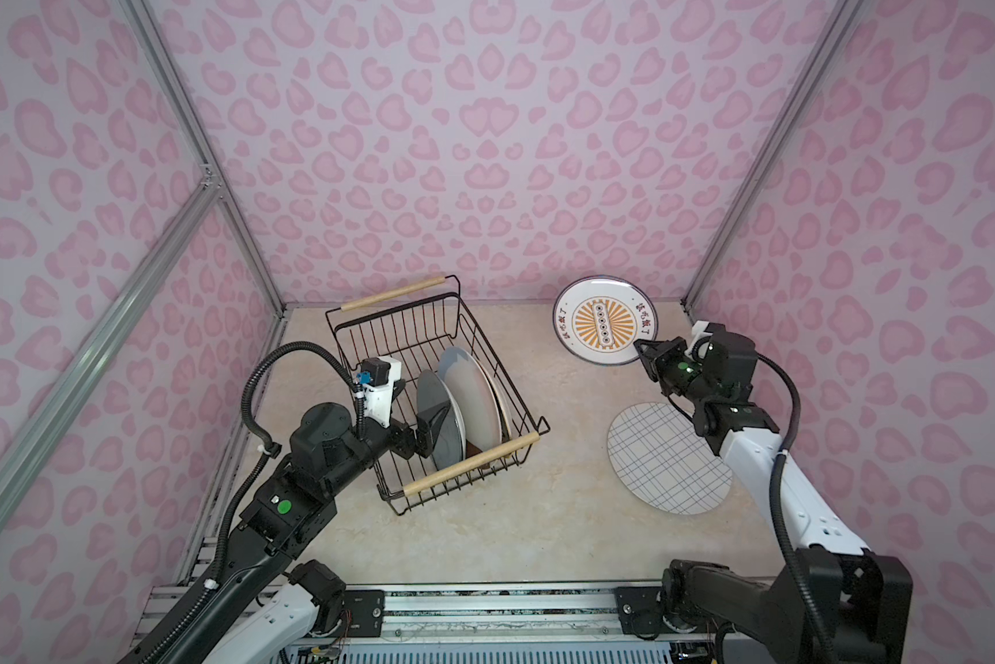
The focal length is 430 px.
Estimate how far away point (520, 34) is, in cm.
78.4
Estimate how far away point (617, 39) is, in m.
0.79
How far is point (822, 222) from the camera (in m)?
0.82
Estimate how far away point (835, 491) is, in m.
0.80
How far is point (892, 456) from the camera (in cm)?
69.7
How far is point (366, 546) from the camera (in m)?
0.82
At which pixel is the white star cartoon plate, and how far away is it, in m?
(504, 420), 0.784 m
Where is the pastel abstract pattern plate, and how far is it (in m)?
(474, 388), 0.814 m
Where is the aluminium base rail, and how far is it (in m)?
(523, 613), 0.756 m
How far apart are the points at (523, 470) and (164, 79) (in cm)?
101.4
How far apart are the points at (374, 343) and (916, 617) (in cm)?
107.6
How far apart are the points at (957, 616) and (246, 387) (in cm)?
99.6
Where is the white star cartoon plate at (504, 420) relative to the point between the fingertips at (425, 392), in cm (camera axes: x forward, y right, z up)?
10.5, 13.4, -6.4
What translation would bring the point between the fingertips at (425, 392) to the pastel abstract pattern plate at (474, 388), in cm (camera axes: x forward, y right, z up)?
13.4, 8.0, -0.9
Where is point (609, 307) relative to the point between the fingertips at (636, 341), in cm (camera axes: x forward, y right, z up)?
4.1, -3.9, 6.9
